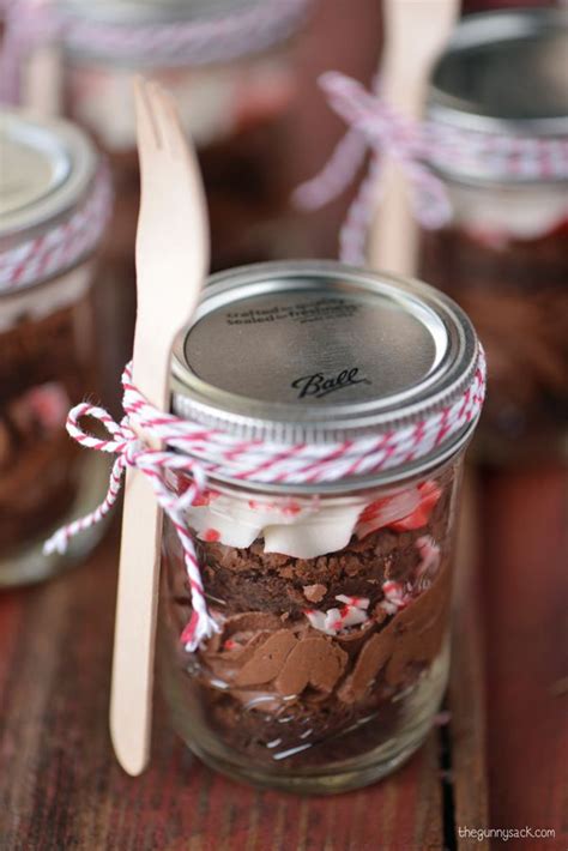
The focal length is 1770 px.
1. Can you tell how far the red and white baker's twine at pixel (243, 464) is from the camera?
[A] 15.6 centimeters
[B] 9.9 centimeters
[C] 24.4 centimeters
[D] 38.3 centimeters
[D] 38.3 centimeters
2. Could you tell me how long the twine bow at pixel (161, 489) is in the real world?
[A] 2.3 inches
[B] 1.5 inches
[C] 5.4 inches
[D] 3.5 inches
[A] 2.3 inches
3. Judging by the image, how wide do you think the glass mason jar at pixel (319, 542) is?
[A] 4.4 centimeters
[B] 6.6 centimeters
[B] 6.6 centimeters
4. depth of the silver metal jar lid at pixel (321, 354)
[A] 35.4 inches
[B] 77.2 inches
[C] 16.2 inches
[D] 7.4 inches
[C] 16.2 inches
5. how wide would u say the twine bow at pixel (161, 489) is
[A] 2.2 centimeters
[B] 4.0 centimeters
[B] 4.0 centimeters
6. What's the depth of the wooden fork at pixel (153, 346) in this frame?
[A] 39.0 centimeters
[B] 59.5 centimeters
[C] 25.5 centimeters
[A] 39.0 centimeters
